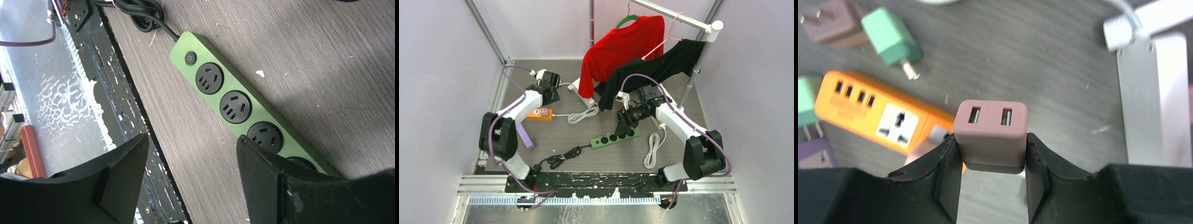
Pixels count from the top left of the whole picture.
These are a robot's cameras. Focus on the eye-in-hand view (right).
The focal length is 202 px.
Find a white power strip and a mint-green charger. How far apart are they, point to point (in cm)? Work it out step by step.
White power strip: at (1154, 93), depth ≈ 19.0 cm
Mint-green charger: at (892, 37), depth ≈ 17.3 cm
Offset in the image plane ≈ 24.6 cm
Depth offset = 19.0 - 17.3 = 1.7 cm
Distance = √(offset in the image plane² + depth offset²) = √(24.6² + 1.7²) = 24.7 cm
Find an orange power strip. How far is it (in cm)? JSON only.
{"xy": [868, 109], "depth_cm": 19.3}
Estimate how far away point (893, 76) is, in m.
0.219
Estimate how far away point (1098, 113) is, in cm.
23.8
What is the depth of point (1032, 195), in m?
0.102
